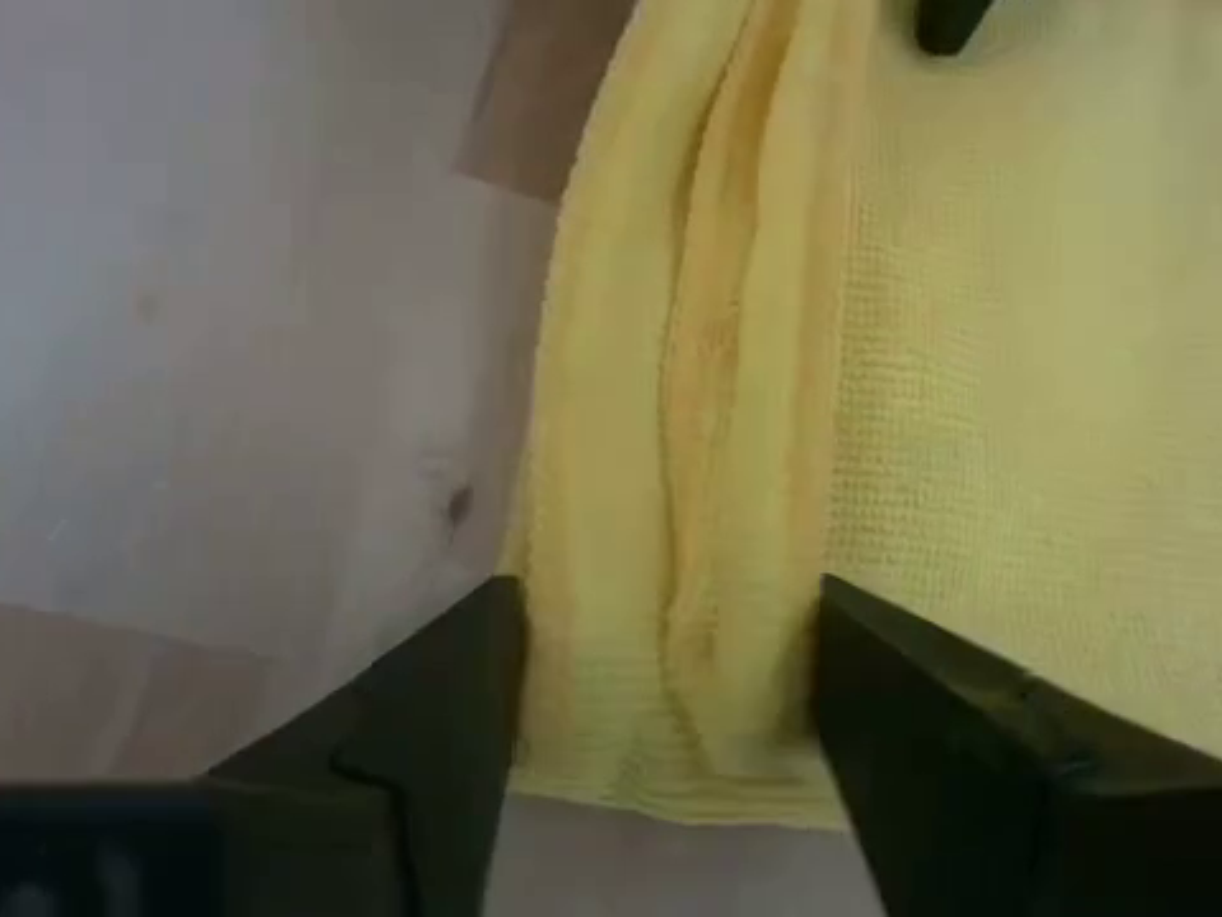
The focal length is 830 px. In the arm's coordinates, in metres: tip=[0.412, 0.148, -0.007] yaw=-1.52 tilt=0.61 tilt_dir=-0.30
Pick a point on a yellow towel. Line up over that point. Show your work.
Yellow towel: at (963, 360)
Going straight down, the gripper lands at: (653, 602)
Offset right in the picture ~ 0.050 m
Offset up in the picture ~ 0.038 m
Picture right, in the arm's axes = (cos(yaw), sin(yaw)) = (cos(-1.52), sin(-1.52)) = (0.051, -0.999)
Picture up, in the arm's axes = (-sin(yaw), cos(yaw)) = (0.999, 0.051)
Move = offset right * picture right + offset up * picture up = 0.050 * (0.051, -0.999) + 0.038 * (0.999, 0.051) = (0.041, -0.048) m
Goal = tip + move = (0.412, 0.148) + (0.041, -0.048) = (0.453, 0.100) m
Distance to move = sqrt(0.041**2 + (-0.048)**2) = 0.063 m
Already lined up (within 0.02 m)? 0.063 >= 0.02, so no
